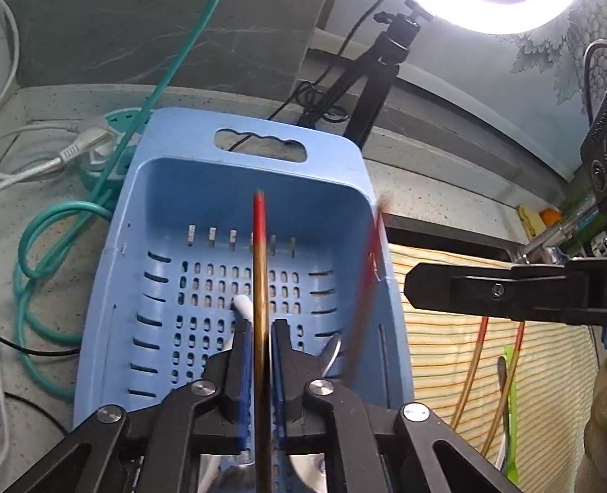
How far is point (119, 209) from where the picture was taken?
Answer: 15.3 cm
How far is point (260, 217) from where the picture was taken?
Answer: 14.4 cm
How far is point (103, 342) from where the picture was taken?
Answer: 12.0 cm
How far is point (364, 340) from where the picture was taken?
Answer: 20.2 cm
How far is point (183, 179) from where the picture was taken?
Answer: 19.9 cm
